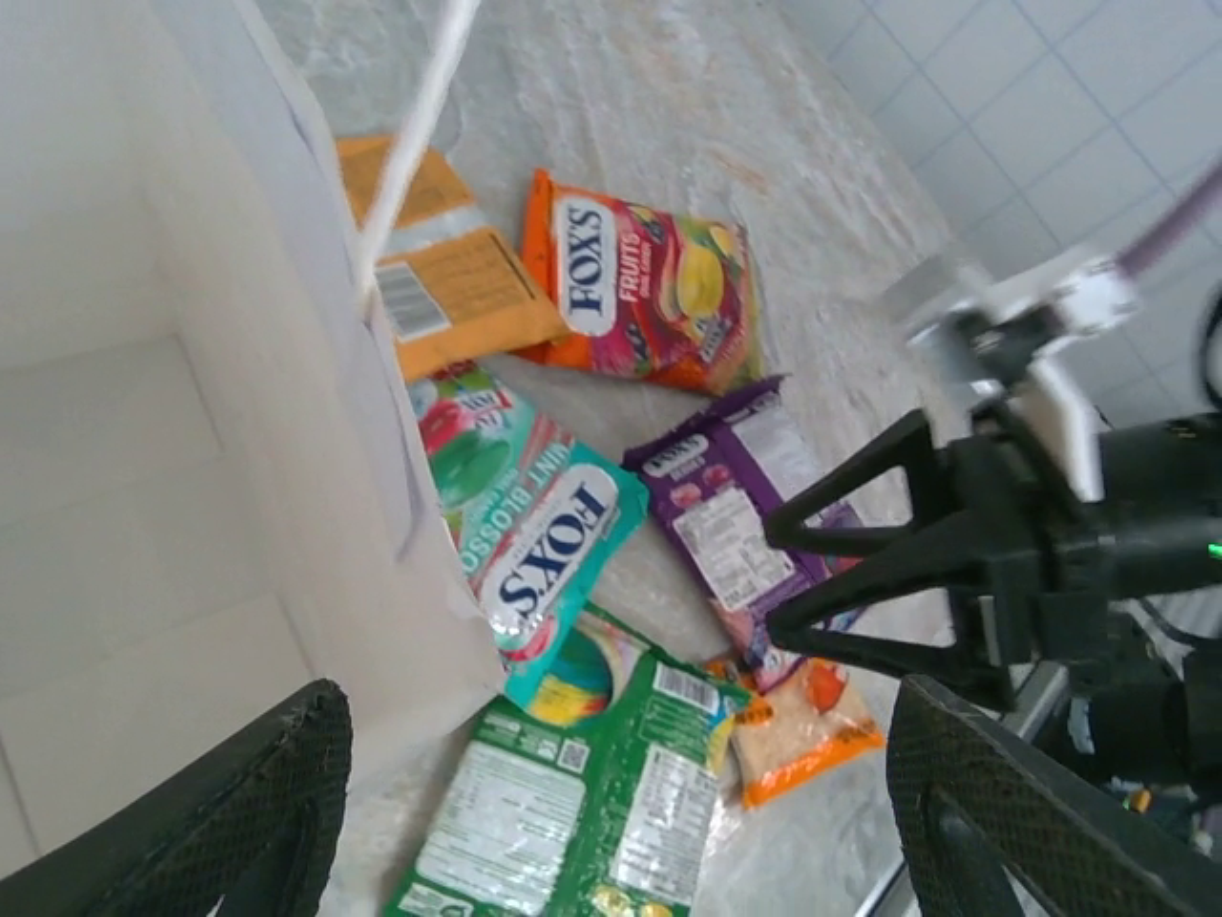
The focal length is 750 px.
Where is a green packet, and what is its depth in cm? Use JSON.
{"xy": [579, 803], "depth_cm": 33.6}
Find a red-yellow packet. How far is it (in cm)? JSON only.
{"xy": [652, 287], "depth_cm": 46.0}
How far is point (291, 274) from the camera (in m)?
0.169
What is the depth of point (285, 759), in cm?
7.8
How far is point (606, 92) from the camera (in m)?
0.541
